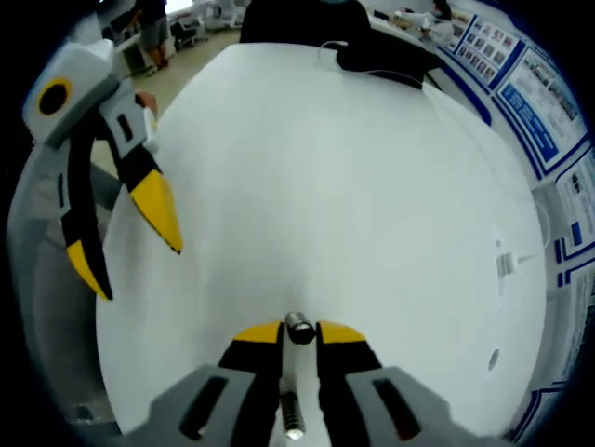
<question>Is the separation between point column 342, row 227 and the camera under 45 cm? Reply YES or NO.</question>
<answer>YES</answer>
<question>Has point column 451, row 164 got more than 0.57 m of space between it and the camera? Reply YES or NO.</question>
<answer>NO</answer>
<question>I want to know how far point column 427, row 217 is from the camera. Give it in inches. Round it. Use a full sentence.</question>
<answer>Along the camera's viewing axis, point column 427, row 217 is 8 in out.</answer>
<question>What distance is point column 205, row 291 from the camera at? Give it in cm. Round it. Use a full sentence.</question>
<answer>Looking through the camera, point column 205, row 291 is about 15 cm away.</answer>
